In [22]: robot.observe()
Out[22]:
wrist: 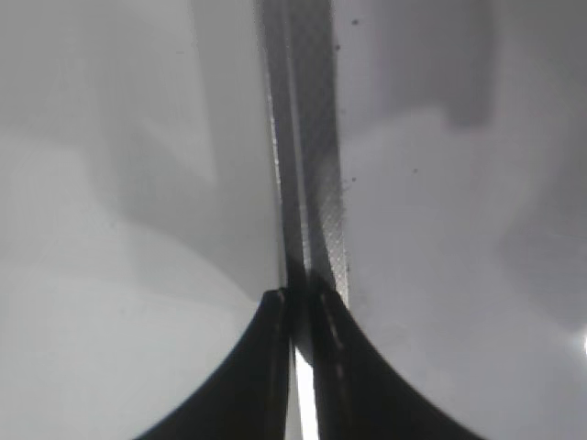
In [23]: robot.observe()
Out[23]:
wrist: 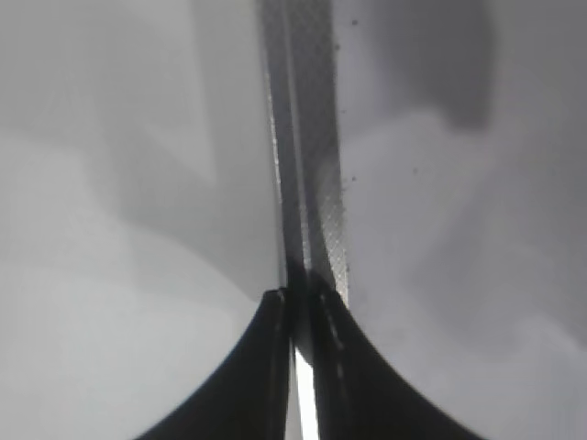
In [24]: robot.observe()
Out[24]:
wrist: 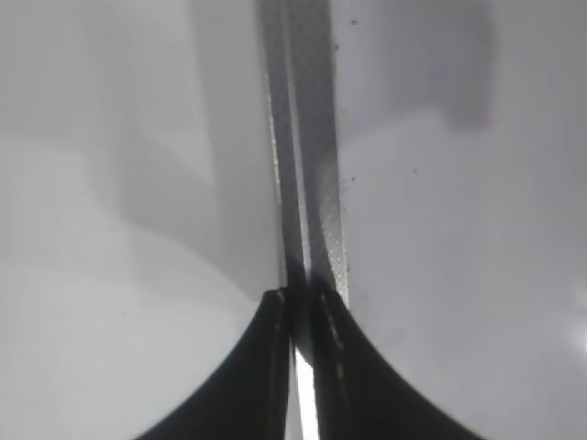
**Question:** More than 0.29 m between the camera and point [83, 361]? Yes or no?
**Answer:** no

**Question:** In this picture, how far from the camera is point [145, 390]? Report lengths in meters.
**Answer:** 0.148

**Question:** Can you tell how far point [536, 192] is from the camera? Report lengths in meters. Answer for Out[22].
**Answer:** 0.141

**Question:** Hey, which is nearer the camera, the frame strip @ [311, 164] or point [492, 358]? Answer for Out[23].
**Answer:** frame strip @ [311, 164]

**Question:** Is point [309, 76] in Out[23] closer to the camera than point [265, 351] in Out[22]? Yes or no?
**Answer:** no

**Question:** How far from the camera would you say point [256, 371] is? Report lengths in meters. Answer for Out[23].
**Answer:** 0.080

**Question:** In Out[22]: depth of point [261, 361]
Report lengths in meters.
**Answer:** 0.083

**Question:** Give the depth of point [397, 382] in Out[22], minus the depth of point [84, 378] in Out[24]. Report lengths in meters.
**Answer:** -0.068

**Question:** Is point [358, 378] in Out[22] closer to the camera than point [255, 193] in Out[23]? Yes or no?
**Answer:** yes

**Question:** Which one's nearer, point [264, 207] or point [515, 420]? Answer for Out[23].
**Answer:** point [264, 207]

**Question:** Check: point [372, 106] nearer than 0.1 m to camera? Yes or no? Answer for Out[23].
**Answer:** no

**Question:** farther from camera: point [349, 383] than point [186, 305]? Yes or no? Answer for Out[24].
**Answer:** no

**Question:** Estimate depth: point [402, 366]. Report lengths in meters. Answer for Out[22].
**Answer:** 0.154

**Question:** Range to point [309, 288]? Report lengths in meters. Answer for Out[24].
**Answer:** 0.136

